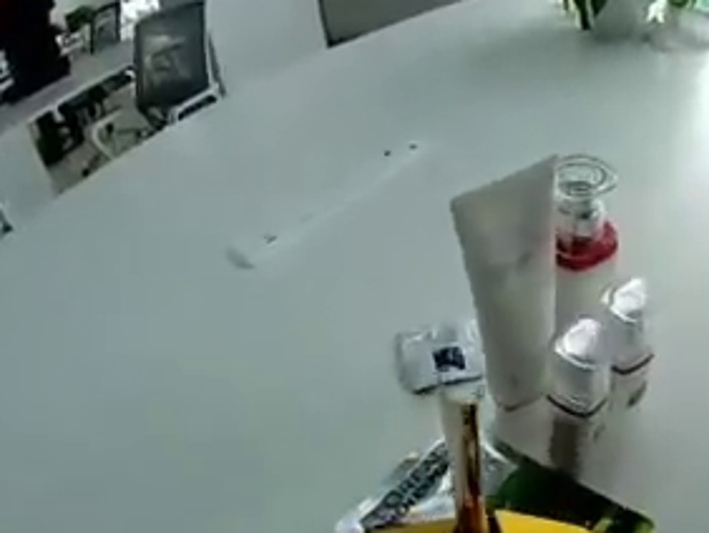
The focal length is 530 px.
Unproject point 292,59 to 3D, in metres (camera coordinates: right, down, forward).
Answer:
(-0.408, -1.218, 2.991)

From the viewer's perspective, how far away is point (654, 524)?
0.247 meters

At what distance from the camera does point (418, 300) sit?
45.2 centimetres

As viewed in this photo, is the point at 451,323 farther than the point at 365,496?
Yes

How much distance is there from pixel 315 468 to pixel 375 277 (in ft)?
0.644

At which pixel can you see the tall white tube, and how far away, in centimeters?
(509, 282), 24.9 centimeters

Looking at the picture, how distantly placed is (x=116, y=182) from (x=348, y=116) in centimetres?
43.2

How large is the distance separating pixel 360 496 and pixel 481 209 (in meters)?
0.208

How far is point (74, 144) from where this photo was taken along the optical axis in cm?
389.9

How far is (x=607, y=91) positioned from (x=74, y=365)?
79.6cm

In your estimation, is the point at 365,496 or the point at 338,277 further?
the point at 338,277

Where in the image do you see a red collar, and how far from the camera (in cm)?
[589,250], 26.3 cm

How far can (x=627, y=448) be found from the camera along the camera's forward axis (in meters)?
0.291

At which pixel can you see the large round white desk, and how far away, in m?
(164, 401), 0.440 m

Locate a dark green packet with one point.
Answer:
(574, 514)

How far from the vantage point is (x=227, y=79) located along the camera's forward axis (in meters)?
2.818

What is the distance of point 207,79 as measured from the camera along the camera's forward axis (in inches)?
77.79

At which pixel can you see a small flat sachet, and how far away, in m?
(438, 358), 0.395 m

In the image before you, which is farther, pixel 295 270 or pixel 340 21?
pixel 340 21

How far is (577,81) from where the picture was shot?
75.0 centimetres

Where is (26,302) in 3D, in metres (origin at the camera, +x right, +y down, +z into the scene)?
(-0.477, 0.048, 0.655)

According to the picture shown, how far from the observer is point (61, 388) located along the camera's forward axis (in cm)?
49.3
